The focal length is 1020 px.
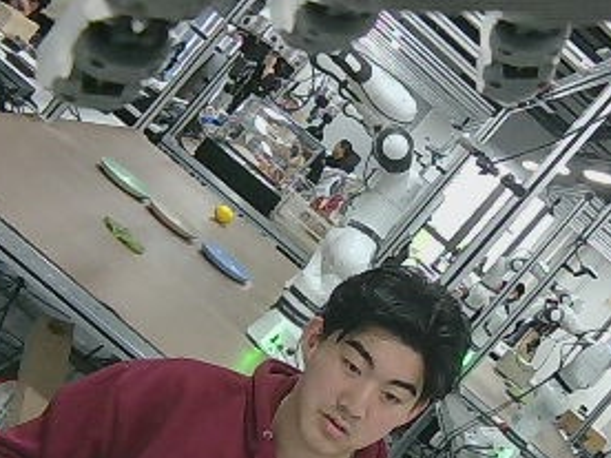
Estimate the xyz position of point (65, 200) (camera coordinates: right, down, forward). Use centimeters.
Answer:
(-60.5, -7.2, 271.0)

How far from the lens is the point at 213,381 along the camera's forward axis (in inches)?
57.92

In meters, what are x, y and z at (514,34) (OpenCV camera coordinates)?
(0.036, -0.034, 0.176)

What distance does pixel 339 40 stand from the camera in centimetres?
16.9

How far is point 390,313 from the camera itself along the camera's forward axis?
1257 millimetres

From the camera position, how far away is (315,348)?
1.352 metres

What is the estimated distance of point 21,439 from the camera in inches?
54.78

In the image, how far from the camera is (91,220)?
8.963ft

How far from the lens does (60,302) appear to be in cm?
219.2

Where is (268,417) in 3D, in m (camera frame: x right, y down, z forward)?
(-0.050, 0.262, 1.435)

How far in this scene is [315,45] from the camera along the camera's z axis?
0.170 m

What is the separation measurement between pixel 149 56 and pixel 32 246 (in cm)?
211.4

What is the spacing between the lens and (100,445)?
4.550 ft
